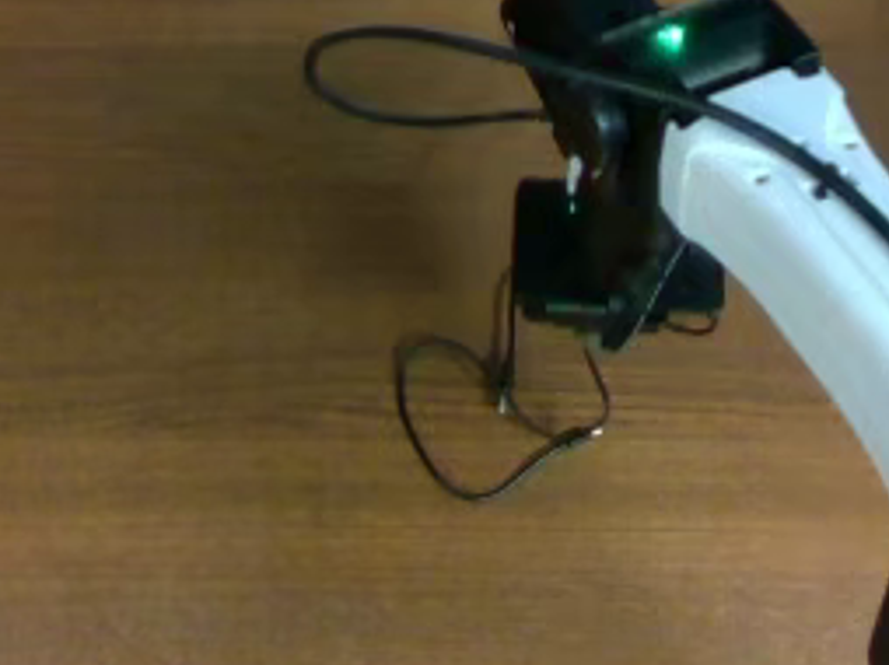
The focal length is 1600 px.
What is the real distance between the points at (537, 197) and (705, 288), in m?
0.09
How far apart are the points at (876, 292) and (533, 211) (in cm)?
27.3
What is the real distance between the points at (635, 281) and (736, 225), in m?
0.17
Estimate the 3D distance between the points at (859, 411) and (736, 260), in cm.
7.8
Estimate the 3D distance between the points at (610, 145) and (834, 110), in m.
0.08
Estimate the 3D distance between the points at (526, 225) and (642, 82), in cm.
19.1
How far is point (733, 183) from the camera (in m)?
0.57
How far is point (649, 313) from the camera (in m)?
0.78
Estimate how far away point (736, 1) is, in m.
0.61
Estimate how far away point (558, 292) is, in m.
0.77
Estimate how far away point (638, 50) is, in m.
0.60
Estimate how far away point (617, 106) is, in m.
0.61
